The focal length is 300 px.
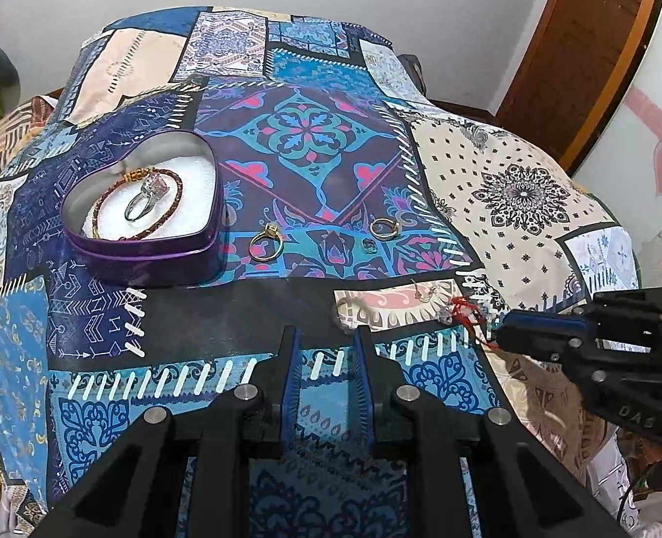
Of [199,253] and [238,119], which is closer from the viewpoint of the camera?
[199,253]

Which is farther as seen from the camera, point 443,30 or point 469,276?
point 443,30

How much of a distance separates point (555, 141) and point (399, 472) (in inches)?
79.15

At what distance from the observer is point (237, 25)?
1.586 feet

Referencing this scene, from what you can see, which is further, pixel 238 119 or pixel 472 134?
pixel 472 134

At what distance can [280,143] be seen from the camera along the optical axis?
21.8 cm

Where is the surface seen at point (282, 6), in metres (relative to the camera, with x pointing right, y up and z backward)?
(-0.217, 1.180, -0.960)

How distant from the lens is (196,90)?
24.1 centimetres

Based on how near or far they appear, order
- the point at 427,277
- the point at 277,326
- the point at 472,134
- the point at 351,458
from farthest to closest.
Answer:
the point at 472,134 → the point at 427,277 → the point at 277,326 → the point at 351,458

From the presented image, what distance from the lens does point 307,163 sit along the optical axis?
0.213m

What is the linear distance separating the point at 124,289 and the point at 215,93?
206 millimetres

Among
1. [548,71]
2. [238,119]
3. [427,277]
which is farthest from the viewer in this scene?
[548,71]

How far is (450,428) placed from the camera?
6.4cm

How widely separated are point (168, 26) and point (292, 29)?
11.15 inches

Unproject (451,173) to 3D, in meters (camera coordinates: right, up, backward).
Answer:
(0.119, 0.092, -0.268)

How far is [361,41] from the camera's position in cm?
58.6

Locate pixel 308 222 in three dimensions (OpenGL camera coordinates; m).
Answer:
(-0.014, 0.029, -0.184)

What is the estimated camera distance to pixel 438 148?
0.273 meters

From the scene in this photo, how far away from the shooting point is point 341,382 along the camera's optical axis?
4.95 inches

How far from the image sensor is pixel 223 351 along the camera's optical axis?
124 millimetres

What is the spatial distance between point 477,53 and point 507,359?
206.2 centimetres

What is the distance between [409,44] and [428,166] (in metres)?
1.578

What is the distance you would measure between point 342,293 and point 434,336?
2.24 inches
